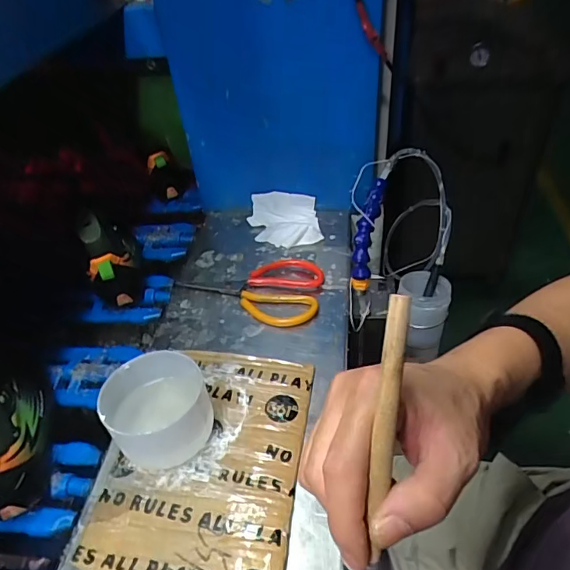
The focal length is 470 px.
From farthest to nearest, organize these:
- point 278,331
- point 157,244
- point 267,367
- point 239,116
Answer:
point 157,244 → point 239,116 → point 278,331 → point 267,367

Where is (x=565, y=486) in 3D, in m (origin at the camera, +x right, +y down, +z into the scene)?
(0.287, 0.206, 0.482)

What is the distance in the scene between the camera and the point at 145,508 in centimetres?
41.9

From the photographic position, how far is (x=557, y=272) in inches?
66.90

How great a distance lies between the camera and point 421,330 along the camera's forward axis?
2.271 ft

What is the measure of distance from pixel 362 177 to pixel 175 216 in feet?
1.290

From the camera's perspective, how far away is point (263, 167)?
0.884m

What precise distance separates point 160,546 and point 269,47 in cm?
51.4

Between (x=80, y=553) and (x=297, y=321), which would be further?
(x=297, y=321)

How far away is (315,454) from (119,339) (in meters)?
0.622

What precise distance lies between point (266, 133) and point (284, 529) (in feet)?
1.904

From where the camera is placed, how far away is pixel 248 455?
448 millimetres

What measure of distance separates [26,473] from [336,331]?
1.170 feet

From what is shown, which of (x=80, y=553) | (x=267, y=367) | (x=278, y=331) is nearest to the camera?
(x=80, y=553)

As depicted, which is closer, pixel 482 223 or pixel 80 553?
pixel 80 553

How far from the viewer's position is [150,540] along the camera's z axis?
39.7 cm

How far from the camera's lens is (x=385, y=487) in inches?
8.60

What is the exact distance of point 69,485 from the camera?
483 millimetres

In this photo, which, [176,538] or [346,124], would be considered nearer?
[176,538]

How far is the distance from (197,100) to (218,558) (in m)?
0.597

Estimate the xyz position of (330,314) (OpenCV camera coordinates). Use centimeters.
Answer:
(5.8, 3.7, 60.0)

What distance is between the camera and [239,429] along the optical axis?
47.2 centimetres

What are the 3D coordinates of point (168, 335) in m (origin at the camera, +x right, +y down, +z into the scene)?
(-0.147, 0.064, 0.596)
